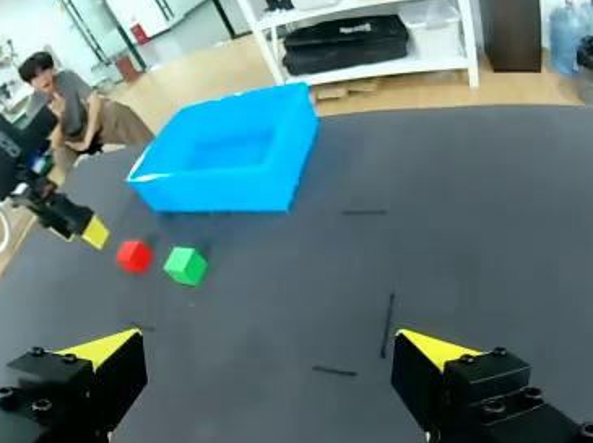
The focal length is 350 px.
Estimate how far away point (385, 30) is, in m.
1.598
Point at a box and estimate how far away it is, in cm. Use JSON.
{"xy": [226, 156], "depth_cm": 50.7}
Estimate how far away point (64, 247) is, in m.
0.545
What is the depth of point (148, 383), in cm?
30.1
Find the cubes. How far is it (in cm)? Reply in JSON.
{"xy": [182, 266], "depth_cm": 35.3}
